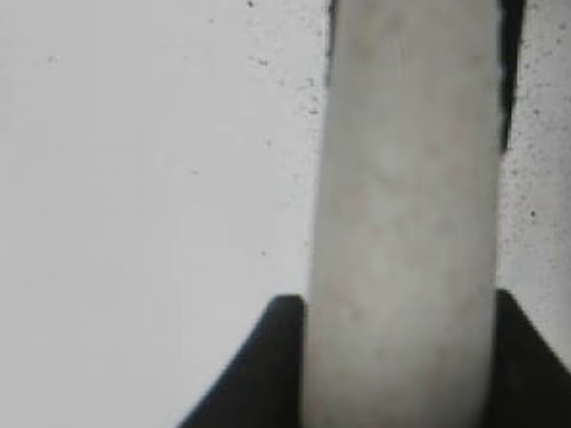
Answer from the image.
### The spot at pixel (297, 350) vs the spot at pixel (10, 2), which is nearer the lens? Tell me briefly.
The spot at pixel (297, 350), I think.

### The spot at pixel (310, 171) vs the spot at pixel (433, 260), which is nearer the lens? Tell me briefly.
The spot at pixel (433, 260), I think.

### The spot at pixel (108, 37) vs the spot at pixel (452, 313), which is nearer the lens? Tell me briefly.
The spot at pixel (452, 313), I think.

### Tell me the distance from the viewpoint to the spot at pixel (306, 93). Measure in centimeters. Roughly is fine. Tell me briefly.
The depth is 23 centimetres.

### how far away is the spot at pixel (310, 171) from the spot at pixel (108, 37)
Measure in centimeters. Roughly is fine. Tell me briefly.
About 6 centimetres apart.

